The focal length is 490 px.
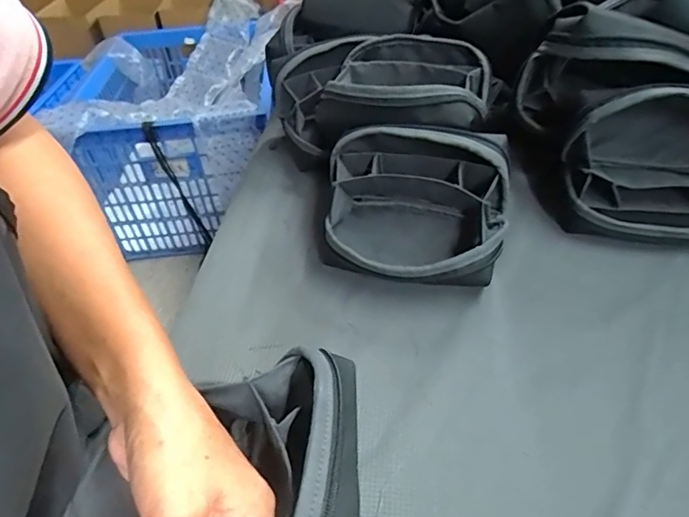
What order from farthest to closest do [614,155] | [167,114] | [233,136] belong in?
[167,114]
[233,136]
[614,155]

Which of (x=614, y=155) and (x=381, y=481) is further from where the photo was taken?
(x=614, y=155)

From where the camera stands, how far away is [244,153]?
5.244 ft

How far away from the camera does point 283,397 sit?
302 millimetres

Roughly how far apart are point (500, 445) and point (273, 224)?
0.338 meters

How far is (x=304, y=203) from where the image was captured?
1.942 feet

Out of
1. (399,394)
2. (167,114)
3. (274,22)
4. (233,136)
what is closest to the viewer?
(399,394)

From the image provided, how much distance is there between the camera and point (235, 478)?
0.217 metres

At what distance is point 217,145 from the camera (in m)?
1.589

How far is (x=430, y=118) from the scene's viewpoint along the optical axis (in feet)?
1.540

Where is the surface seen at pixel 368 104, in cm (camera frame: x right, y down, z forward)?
(2.3, -15.1, 48.0)

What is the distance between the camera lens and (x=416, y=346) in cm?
41.5

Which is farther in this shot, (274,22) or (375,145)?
(274,22)

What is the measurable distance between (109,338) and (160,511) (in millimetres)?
87

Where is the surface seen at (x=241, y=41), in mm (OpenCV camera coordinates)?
(-525, -1107, 2508)

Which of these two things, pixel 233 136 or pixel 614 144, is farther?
pixel 233 136

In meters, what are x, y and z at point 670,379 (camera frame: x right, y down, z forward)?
(0.249, 0.092, 0.374)

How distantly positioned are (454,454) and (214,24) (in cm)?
267.6

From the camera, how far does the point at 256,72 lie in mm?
2240

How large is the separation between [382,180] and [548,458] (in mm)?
274

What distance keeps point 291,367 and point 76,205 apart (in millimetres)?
157

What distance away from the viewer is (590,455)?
13.29 inches
